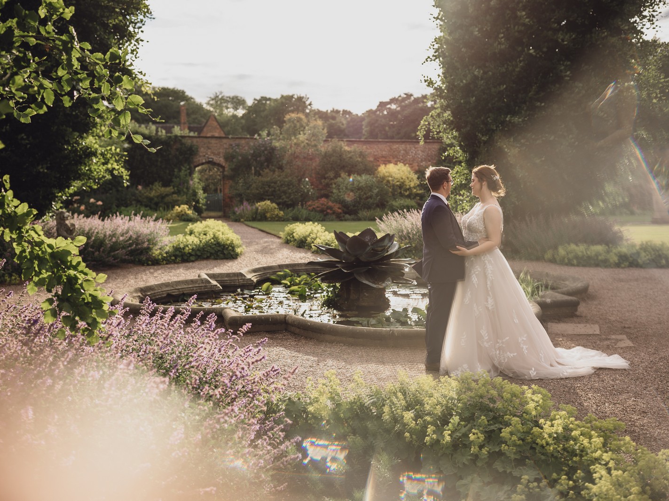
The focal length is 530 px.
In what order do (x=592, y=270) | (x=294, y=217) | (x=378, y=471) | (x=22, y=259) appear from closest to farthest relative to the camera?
(x=22, y=259) < (x=378, y=471) < (x=592, y=270) < (x=294, y=217)

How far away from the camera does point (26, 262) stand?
177cm

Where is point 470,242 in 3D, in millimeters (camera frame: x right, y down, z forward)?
(1141, -63, 4433)

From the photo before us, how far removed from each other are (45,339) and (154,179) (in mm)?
22588

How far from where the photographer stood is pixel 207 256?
10.7 meters

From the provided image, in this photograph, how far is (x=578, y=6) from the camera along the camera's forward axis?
35.3 ft

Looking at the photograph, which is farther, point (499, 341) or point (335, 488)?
point (499, 341)

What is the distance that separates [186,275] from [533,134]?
7608 millimetres

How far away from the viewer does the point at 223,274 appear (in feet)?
25.3

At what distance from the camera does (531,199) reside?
461 inches

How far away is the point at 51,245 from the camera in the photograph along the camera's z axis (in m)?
1.73

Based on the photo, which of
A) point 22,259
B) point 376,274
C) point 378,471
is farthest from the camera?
point 376,274

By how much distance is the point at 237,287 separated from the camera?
7.65m

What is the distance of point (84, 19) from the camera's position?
9551 millimetres

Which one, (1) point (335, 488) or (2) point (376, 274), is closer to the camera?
(1) point (335, 488)

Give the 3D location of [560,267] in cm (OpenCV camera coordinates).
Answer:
(421, 32, 981)

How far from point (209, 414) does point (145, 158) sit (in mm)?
23186

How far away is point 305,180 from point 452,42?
13.2m

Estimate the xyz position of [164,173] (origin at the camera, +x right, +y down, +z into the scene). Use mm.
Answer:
(-7639, -3461, 23896)

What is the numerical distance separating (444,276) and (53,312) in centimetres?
321

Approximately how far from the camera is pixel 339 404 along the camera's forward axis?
2750 millimetres

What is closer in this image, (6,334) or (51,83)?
(51,83)

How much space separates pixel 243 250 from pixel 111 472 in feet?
31.3
